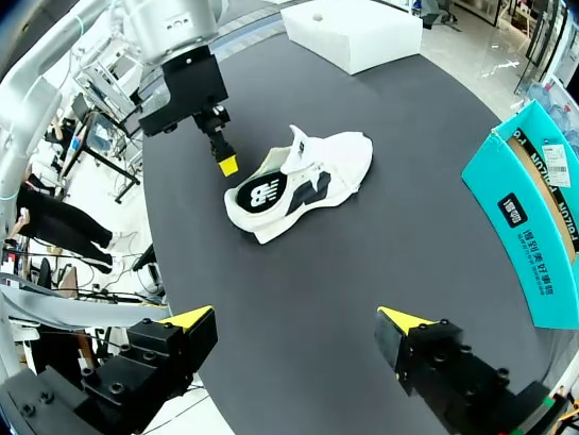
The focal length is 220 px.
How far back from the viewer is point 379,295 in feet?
1.101

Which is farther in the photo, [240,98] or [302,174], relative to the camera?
[240,98]

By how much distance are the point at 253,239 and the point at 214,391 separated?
1.115ft

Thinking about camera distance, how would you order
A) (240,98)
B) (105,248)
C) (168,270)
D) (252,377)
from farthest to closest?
(105,248) > (240,98) > (168,270) > (252,377)

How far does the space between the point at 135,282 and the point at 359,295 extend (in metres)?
1.111

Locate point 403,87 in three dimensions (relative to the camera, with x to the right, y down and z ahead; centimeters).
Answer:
(29.6, -35.0, 46.5)

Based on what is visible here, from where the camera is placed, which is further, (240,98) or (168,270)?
(240,98)

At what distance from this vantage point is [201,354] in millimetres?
88

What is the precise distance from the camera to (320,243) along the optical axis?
0.391 m

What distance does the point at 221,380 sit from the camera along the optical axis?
13.63 inches

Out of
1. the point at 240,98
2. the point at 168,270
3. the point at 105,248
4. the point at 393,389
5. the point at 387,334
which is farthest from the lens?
the point at 105,248

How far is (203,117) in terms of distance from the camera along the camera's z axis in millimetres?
239

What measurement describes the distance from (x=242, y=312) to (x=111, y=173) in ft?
8.740

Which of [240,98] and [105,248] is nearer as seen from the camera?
[240,98]

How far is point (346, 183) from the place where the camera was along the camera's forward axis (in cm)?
37.8

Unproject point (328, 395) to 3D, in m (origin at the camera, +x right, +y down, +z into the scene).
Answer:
(0.067, 0.310, 0.295)

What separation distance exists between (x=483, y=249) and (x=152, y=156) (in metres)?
0.914

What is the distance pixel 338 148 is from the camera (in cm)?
38.0

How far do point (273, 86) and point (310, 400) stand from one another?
2.490 ft

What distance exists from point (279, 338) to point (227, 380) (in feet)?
0.498

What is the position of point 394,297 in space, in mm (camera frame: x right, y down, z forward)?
(177, 132, 328)

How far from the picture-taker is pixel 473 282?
0.959ft

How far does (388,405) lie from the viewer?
260 mm
